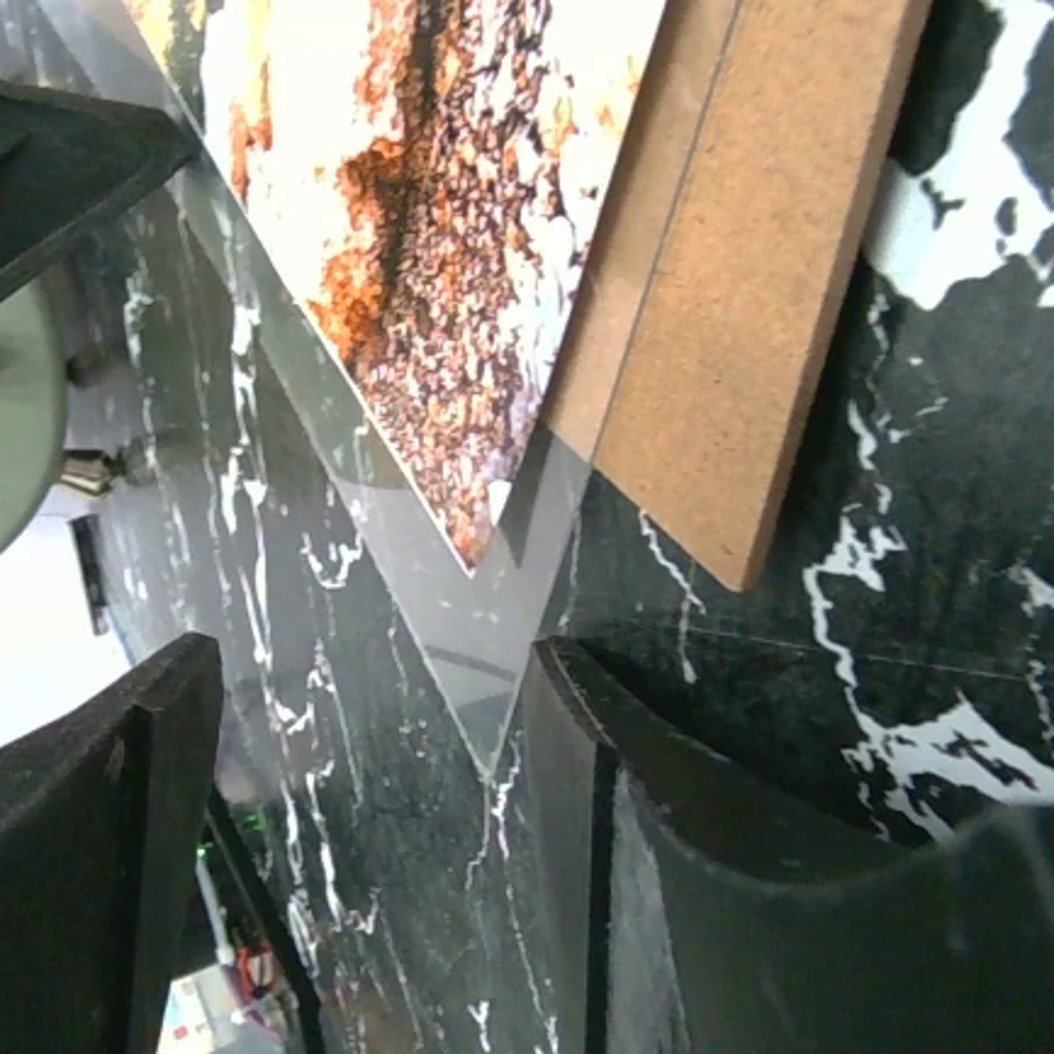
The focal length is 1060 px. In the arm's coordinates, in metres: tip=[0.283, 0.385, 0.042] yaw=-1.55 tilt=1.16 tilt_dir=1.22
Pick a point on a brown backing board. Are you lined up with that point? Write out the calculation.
Brown backing board: pixel (743, 186)
Spot straight below the gripper: (519, 612)
Offset right in the image ≈ 0.038 m
Offset up in the image ≈ 0.070 m
Image right, in the arm's axes = (cos(yaw), sin(yaw)) = (cos(-1.55), sin(-1.55)) = (0.021, -1.000)
Image up, in the arm's axes = (-sin(yaw), cos(yaw)) = (1.000, 0.021)
Move = offset right × image right + offset up × image up = 0.038 × (0.021, -1.000) + 0.070 × (1.000, 0.021) = (0.071, -0.037) m
Target = tip + move = (0.283, 0.385) + (0.071, -0.037) = (0.354, 0.348) m
Length of the move = √(0.071² + (-0.037)²) = 0.080 m
Lined up (within 0.02 m)? 0.080 ≥ 0.02, so no
